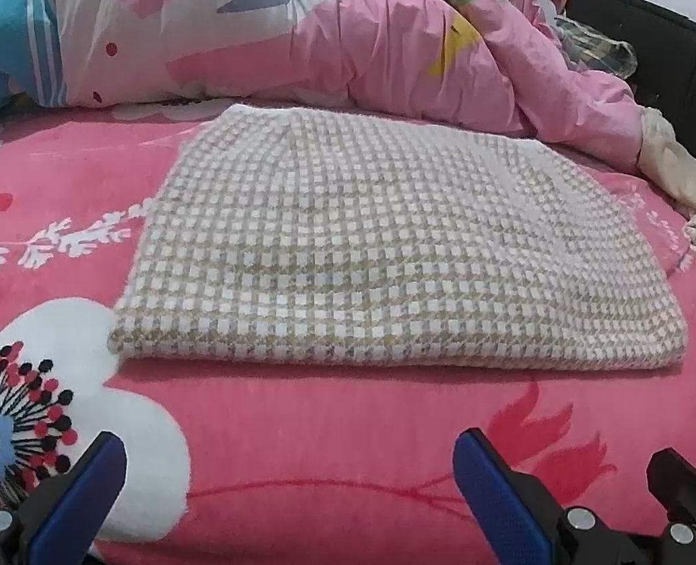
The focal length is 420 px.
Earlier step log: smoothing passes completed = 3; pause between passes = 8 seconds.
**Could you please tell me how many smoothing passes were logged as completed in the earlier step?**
3 passes

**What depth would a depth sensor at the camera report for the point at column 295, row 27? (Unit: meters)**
0.466 metres

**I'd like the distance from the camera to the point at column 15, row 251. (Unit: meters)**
0.281 metres

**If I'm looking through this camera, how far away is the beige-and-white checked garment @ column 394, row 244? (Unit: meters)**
0.311 metres

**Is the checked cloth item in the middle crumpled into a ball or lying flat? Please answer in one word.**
Flat

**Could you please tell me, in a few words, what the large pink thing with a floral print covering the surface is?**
A pink floral bed sheet

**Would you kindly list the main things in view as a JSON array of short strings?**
["checked cloth item", "pink floral bed sheet", "bunched-up pink and multicoloured bedding", "gripper fingers"]

